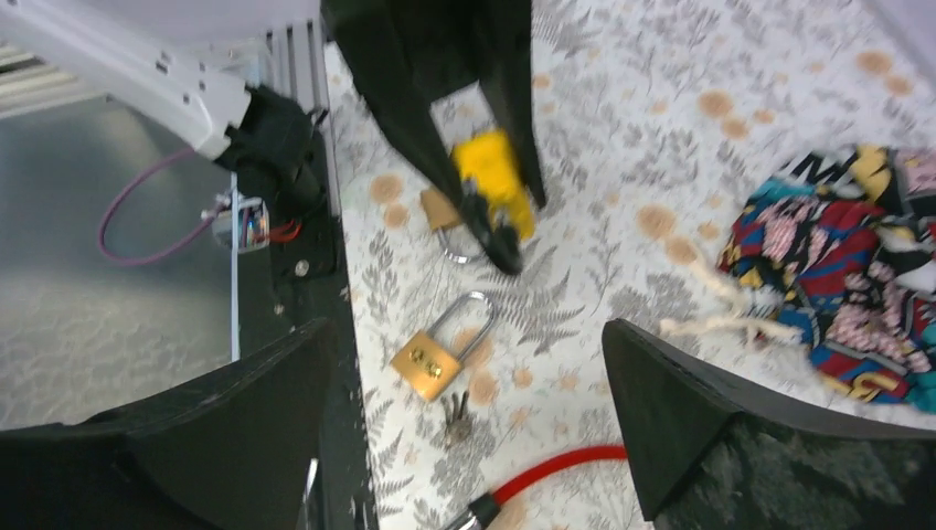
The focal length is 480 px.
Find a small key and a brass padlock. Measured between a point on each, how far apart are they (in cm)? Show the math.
Small key: at (459, 424), depth ≈ 44.2 cm
Brass padlock: at (424, 361), depth ≈ 45.6 cm
Offset across the image ≈ 6.5 cm
Depth offset = 45.6 - 44.2 = 1.4 cm
Total distance = √(offset across the image² + depth offset²) = √(6.5² + 1.4²) = 6.6 cm
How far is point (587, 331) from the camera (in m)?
0.469
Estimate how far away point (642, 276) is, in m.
0.486
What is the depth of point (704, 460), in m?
0.081
